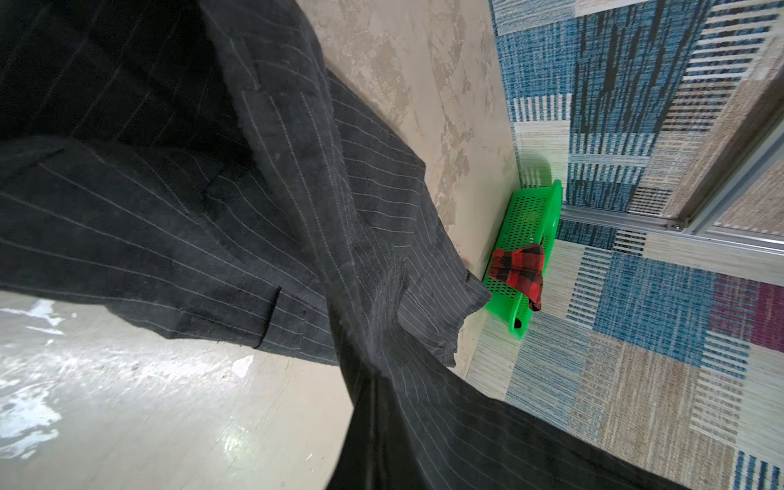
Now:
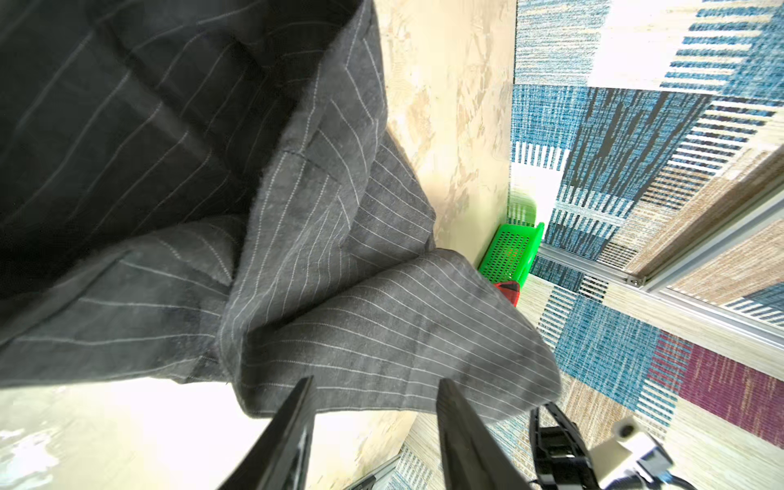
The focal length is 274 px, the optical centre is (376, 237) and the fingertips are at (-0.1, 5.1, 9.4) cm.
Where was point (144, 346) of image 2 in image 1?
[96, 270]
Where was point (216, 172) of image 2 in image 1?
[158, 110]
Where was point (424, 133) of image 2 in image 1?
[398, 88]
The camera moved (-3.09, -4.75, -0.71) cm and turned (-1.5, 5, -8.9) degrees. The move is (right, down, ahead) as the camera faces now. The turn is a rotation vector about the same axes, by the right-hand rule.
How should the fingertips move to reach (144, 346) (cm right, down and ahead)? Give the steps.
In image 1: (96, 270)
Lens distortion: small
Corrected for the turn = (96, 270) rotated by (1.5, -5, 8.9) degrees = (41, 216)
Parallax in y = 216 - 346 = -130 px
Pixels from centre = 216 - 237 = -21 px
Depth = (focal length * move down - pixels from centre * move ahead) / parallax = (274 * (-4.75) - (-21) * (-0.71)) / (-130) = (-1301.5 - 14.91) / (-130) = -1316.41 / (-130) = 10.1 cm
Right of the camera: about -8.6 cm
Down from the camera: about 3.8 cm
Offset = (right, down, depth) - fingertips = (-8.6, 3.8, 10.1) - (-0.1, 5.1, 9.4) = (-8.5, -1.3, 0.7) cm
Between the fingers? no
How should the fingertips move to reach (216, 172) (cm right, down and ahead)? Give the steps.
In image 1: (158, 110)
Lens distortion: small
Corrected for the turn = (158, 110) rotated by (1.5, -5, 8.9) degrees = (138, 54)
Parallax in y = 54 - 172 = -118 px
Pixels from centre = 54 - 237 = -183 px
Depth = (focal length * move down - pixels from centre * move ahead) / parallax = (274 * (-4.75) - (-183) * (-0.71)) / (-118) = (-1301.5 - 129.93) / (-118) = -1431.43 / (-118) = 12.1 cm
Right of the camera: about -7.1 cm
Down from the camera: about -2.7 cm
Offset = (right, down, depth) - fingertips = (-7.1, -2.7, 12.1) - (-0.1, 5.1, 9.4) = (-7.0, -7.8, 2.7) cm
Between the fingers? no
